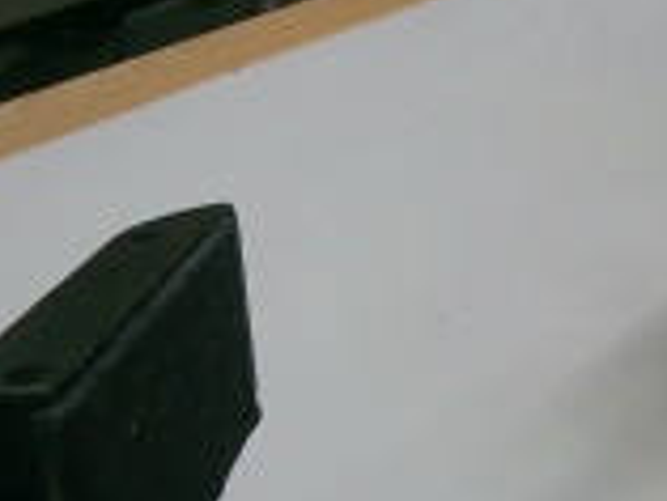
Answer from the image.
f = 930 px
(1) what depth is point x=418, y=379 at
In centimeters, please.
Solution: Roughly 27.7 cm.
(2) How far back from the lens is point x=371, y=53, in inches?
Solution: Roughly 18.5 in.
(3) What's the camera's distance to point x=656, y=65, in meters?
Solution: Roughly 0.422 m.
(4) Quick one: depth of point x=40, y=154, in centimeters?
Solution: Roughly 42.5 cm.
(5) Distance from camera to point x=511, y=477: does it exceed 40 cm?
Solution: No.
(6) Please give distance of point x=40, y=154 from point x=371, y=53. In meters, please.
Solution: Roughly 0.159 m.
